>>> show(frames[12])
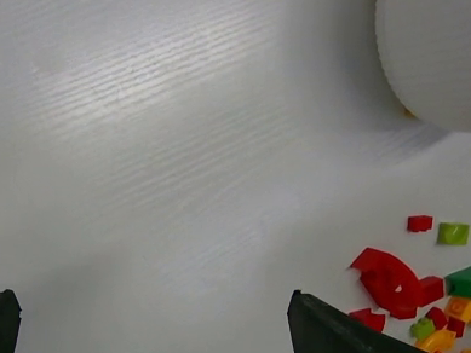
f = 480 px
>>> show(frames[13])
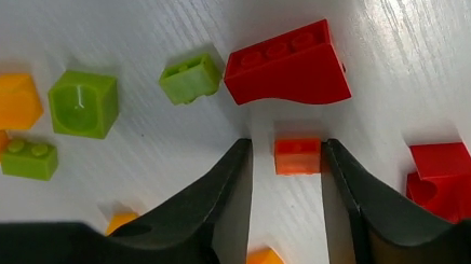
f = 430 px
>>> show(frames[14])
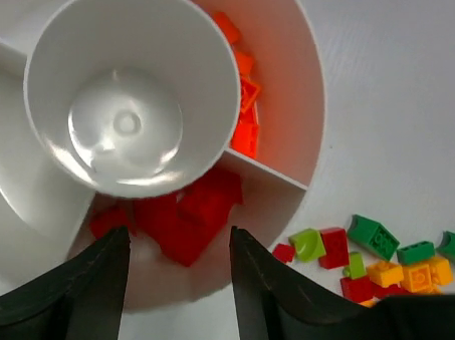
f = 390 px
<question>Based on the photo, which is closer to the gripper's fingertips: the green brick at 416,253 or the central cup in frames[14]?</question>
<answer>central cup</answer>
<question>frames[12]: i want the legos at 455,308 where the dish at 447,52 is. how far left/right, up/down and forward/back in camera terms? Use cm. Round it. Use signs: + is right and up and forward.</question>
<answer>(-8, +15, -13)</answer>
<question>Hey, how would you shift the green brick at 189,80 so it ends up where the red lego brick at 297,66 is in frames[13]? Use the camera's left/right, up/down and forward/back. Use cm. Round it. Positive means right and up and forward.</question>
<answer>(+3, +0, -1)</answer>
